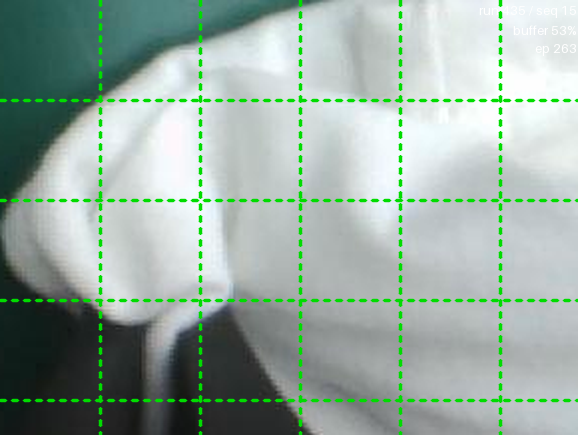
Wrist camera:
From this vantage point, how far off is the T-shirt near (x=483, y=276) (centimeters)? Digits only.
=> 11.6
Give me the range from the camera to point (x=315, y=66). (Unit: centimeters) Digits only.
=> 11.9
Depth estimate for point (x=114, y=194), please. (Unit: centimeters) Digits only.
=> 11.1
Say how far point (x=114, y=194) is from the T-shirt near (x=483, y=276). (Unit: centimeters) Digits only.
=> 4.2
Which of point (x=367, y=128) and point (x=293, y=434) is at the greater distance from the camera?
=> point (x=367, y=128)
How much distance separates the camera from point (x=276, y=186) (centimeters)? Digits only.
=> 11.4
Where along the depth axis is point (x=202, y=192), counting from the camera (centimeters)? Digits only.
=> 11.4
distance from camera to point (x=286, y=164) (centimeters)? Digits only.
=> 11.4
